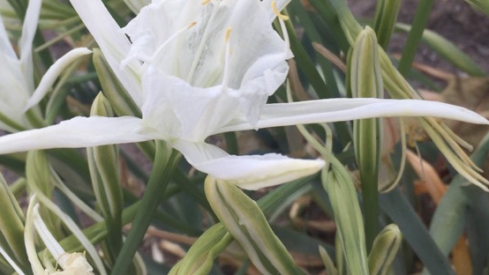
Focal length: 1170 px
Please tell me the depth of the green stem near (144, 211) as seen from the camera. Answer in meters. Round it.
~0.30m

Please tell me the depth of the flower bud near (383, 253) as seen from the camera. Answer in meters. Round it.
~0.31m

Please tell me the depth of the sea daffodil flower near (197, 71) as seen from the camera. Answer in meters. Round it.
~0.30m

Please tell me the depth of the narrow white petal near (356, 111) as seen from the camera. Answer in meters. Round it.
~0.27m

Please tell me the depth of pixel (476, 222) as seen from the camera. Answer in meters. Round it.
~0.40m

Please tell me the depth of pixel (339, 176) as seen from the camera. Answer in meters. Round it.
~0.30m

